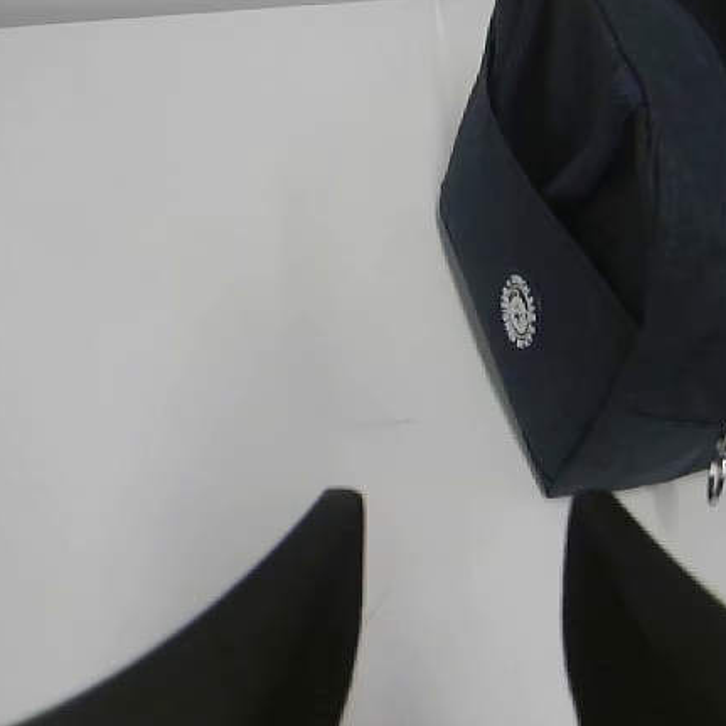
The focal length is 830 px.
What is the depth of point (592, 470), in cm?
35.2
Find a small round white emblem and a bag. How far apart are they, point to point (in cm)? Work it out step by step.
Small round white emblem: pixel (519, 304), depth ≈ 38.0 cm
Bag: pixel (664, 186), depth ≈ 26.2 cm
Offset across the image ≈ 5.1 cm
Depth offset = 38.0 - 26.2 = 11.8 cm
Straight-line distance = √(offset across the image² + depth offset²) = √(5.1² + 11.8²) = 12.9 cm
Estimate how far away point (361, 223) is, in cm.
50.6
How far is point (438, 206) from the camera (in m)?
0.517
